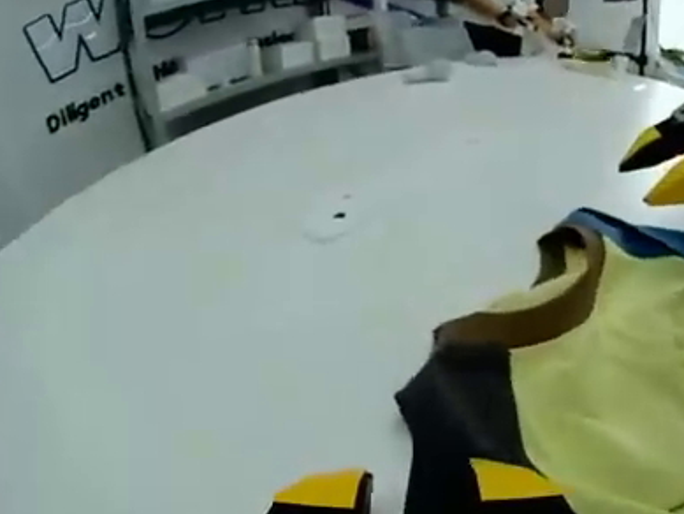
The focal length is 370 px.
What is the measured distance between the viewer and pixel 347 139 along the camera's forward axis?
19.08 inches

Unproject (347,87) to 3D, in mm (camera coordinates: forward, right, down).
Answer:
(870, -3, -424)

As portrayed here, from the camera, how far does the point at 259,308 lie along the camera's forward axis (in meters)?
0.229

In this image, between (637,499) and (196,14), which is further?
(196,14)

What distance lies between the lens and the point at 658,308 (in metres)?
0.160

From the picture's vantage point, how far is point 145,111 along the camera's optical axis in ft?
6.160

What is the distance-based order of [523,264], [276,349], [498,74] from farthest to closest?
[498,74], [523,264], [276,349]

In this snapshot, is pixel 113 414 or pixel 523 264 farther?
pixel 523 264

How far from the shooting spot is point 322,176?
385mm

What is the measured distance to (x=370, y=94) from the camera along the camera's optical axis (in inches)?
29.35

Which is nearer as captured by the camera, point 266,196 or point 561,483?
point 561,483

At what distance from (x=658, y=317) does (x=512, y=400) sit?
113 millimetres

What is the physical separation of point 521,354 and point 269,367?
128 millimetres

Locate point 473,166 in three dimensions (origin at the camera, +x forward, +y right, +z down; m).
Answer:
(0.359, 0.131, -0.095)

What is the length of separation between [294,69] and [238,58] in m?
0.342

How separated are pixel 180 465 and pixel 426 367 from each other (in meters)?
0.128

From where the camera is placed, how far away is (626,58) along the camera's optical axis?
127.6 centimetres

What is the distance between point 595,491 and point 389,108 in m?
0.620

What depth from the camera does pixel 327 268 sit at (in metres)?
0.252

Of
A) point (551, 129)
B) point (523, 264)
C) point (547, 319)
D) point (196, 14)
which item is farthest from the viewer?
point (196, 14)

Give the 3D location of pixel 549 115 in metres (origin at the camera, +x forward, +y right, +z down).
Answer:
(0.524, 0.332, -0.249)

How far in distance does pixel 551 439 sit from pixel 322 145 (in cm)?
43.6

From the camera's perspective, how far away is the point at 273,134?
0.572 m
